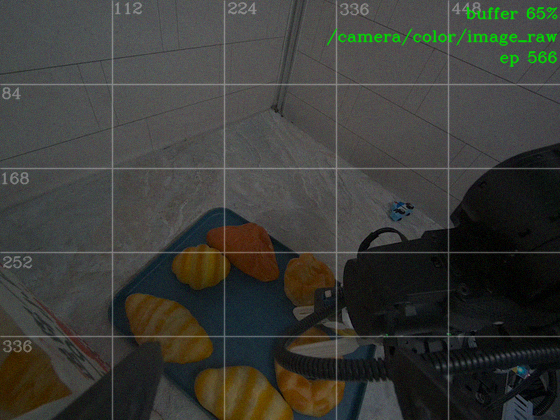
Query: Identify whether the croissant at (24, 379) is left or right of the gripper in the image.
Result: Easy: left.
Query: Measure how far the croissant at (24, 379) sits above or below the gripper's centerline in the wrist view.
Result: About 8 in down.
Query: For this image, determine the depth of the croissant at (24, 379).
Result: Looks like 11 in.
